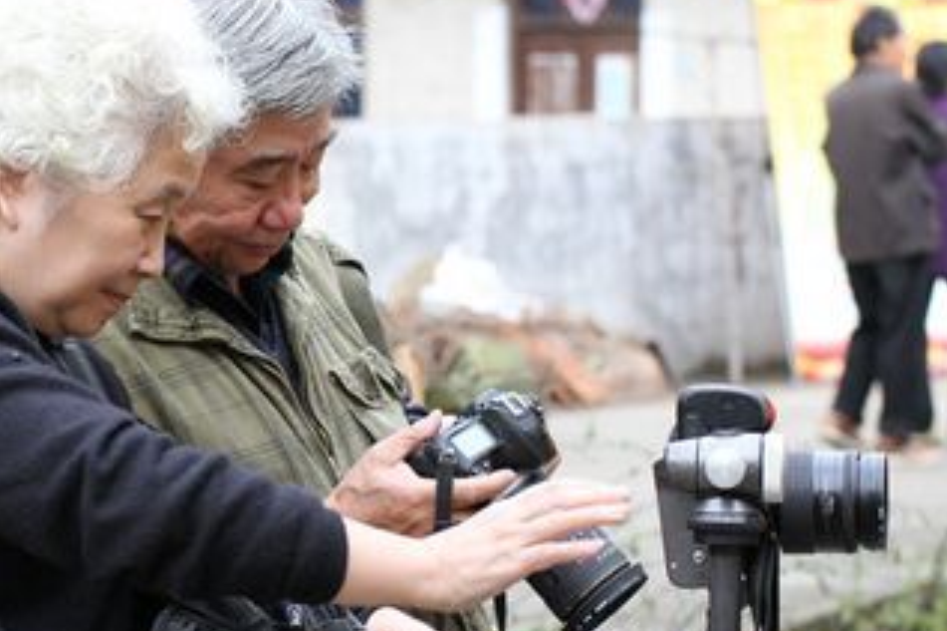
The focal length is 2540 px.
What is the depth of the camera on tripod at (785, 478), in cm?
254.9
